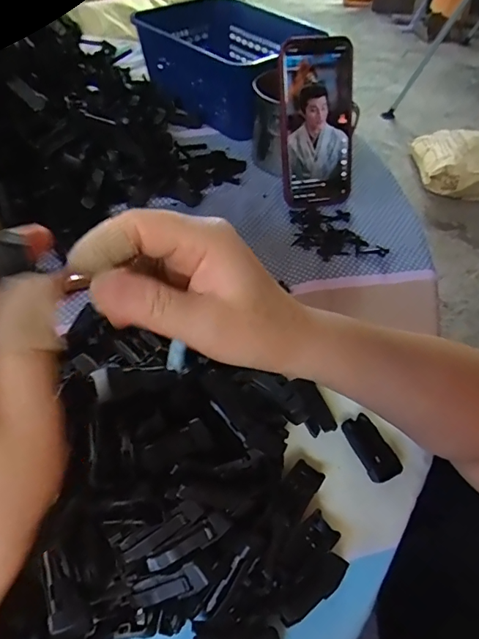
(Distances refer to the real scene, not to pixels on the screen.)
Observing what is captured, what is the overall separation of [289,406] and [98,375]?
12.2 centimetres

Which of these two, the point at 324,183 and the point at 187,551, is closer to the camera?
the point at 187,551

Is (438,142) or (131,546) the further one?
(438,142)

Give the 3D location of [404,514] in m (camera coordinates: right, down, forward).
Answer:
(0.107, 0.126, 0.291)

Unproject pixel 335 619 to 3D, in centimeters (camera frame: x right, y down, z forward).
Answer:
(5.5, 17.3, 25.8)

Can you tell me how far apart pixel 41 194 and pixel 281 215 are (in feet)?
0.800

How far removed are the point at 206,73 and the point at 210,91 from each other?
0.021 metres

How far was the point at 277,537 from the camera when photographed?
0.822ft

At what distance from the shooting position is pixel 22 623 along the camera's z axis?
0.763 feet

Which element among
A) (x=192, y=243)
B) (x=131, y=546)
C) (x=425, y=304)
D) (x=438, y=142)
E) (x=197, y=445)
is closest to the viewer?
(x=192, y=243)

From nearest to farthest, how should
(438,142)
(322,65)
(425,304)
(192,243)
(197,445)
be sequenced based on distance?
(192,243) → (197,445) → (425,304) → (322,65) → (438,142)

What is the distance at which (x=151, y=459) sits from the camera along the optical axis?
8.92 inches

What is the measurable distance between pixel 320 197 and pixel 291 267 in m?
0.115

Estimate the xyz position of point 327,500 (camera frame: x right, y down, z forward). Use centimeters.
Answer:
(5.8, 11.9, 29.7)

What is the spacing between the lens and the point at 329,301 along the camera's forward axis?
15.86 inches

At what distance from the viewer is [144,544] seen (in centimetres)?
22.1

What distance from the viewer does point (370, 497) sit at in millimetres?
297

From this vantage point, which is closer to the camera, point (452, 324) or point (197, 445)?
point (197, 445)

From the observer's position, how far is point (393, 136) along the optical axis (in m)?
2.348

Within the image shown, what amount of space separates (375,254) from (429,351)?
0.194 m

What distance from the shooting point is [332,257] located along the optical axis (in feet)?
1.461

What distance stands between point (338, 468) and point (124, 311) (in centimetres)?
20.2

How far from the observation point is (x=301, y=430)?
324 mm
